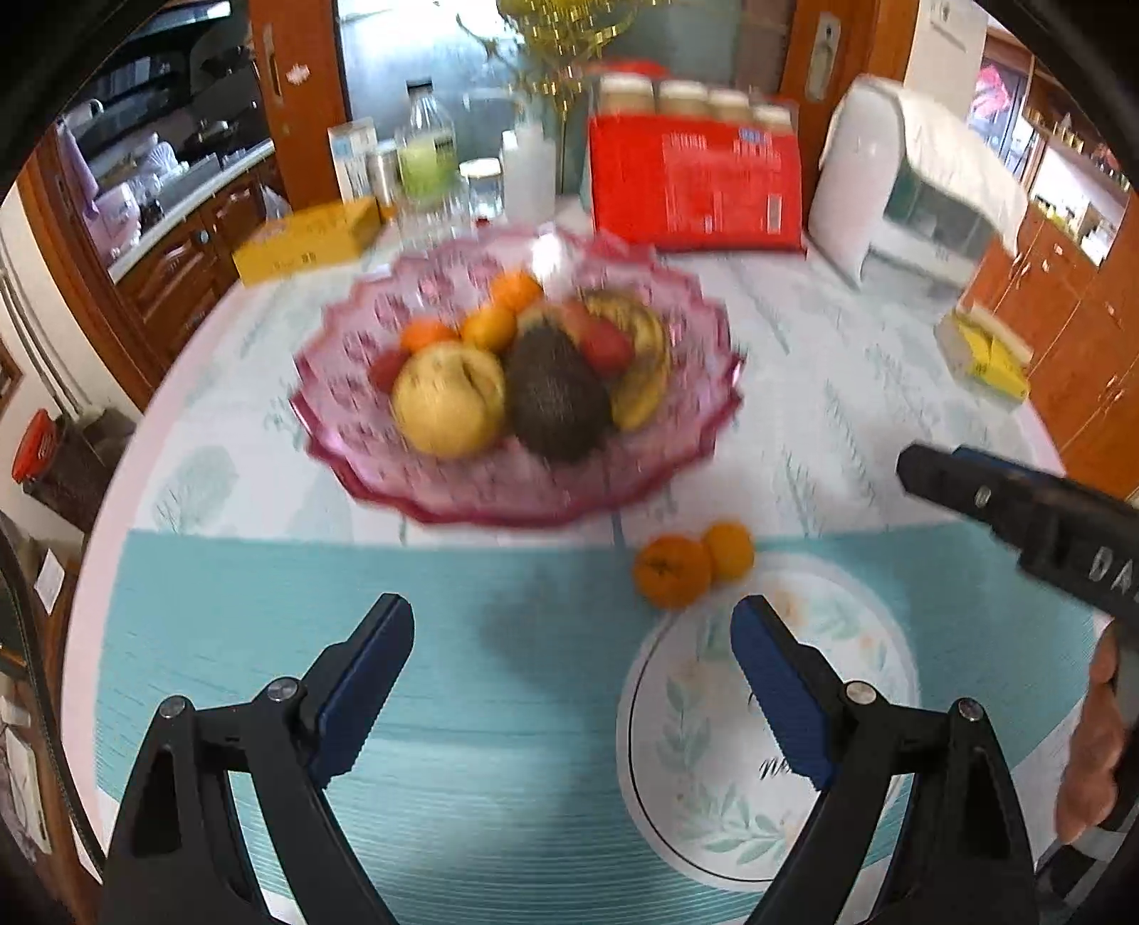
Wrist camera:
From the lens, the fruit-heaped pink bowl seen at (504, 486) is about 237 mm away.
The width across the avocado seen at (559, 415) works out to 71 mm.
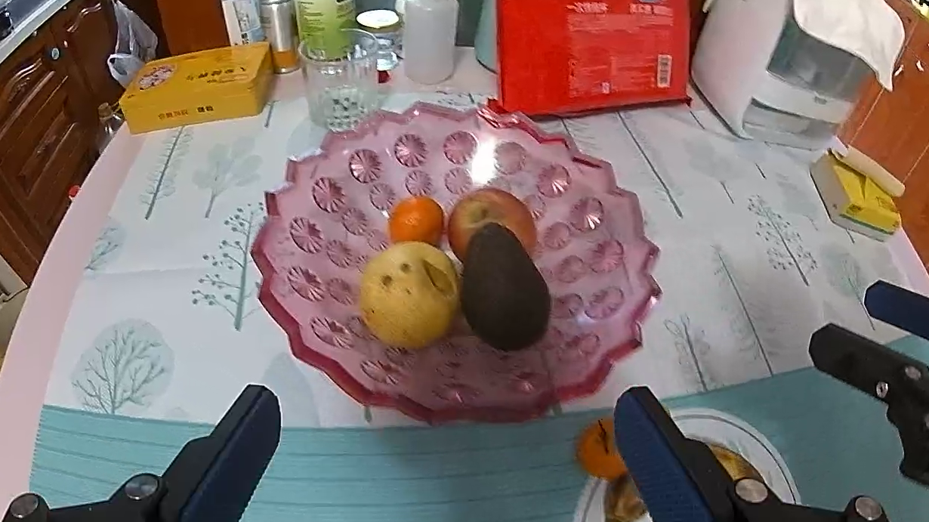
From the lens, the dark avocado seen at (504, 291) is about 281 mm away.
The width across the dark avocado seen at (504, 291) works out to 54 mm.
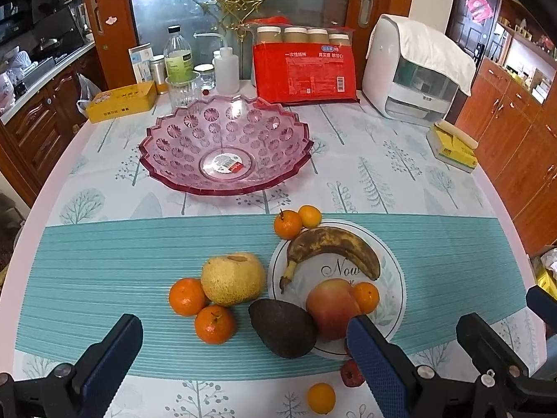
From the lens, the white appliance seen at (406, 90) is about 449 mm away.
The width across the yellow pear seen at (233, 278) works out to 69 mm.
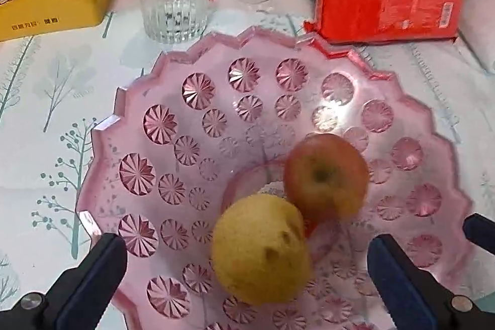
From the lens, the apple seen at (324, 168) is about 206 mm away.
The width across the apple seen at (324, 168) works out to 62 mm.
